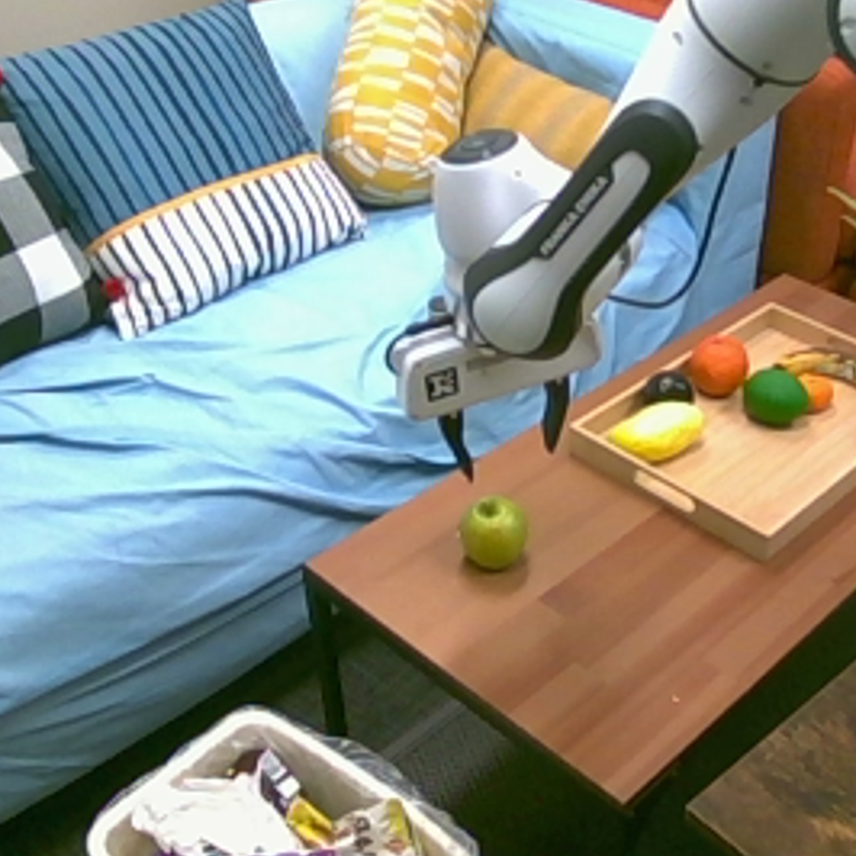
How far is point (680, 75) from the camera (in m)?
0.879
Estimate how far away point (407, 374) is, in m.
1.152
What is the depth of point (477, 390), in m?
1.194
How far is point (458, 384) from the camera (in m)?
1.181
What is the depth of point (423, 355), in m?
1.147
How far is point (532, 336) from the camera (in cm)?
99.5
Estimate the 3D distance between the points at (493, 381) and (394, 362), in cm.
9.8
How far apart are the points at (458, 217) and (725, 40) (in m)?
0.305
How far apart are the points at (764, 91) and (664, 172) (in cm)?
8.6
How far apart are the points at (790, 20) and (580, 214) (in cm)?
20.0
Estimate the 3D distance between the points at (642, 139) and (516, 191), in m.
0.194
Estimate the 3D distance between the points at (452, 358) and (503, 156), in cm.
20.3
